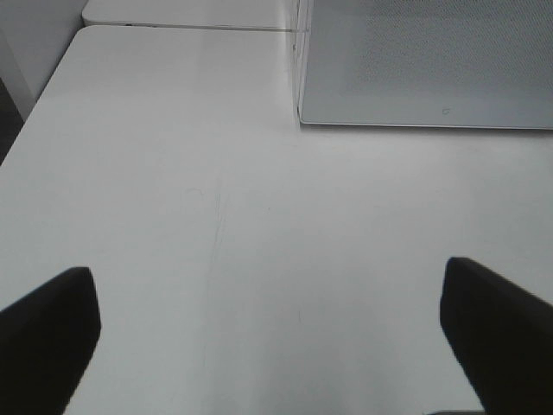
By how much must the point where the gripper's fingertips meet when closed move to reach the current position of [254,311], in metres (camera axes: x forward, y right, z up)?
(0.252, -0.018, -0.076)

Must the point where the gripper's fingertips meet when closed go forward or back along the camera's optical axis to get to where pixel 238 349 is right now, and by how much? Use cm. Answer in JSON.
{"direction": "forward", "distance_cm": 23.0}

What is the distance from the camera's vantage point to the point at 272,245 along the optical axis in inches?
16.55

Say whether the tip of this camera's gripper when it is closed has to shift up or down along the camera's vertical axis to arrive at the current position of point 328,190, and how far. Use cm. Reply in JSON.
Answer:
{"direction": "up", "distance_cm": 3.0}

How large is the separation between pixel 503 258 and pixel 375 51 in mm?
245

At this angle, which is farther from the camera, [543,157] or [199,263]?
[543,157]

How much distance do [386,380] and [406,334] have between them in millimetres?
45

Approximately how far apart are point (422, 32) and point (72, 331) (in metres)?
0.44

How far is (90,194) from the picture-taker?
45.9 centimetres

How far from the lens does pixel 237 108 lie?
0.56 meters

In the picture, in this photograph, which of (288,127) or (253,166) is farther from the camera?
(288,127)

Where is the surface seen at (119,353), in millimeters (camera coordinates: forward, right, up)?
(347, -125, -133)

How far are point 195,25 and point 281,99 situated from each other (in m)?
0.24

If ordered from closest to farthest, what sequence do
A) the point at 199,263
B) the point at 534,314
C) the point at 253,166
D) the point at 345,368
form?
the point at 534,314, the point at 345,368, the point at 199,263, the point at 253,166

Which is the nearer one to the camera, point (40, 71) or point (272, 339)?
point (272, 339)

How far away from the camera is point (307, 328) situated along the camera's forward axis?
1.197 feet

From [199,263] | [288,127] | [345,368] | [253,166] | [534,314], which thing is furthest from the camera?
[288,127]

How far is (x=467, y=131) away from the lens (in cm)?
53.8

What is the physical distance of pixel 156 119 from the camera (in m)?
0.54

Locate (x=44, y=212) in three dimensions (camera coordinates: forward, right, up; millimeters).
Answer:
(442, -237, -24)

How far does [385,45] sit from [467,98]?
0.419ft

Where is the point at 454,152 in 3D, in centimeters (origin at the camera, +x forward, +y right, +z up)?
(51.2, 21.4, 4.3)

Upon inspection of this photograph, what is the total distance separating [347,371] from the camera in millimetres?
342

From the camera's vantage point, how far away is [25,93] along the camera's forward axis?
567 mm

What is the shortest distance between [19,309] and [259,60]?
0.59 meters

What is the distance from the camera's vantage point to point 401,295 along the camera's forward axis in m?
0.39

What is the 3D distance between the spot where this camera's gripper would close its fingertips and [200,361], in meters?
0.26
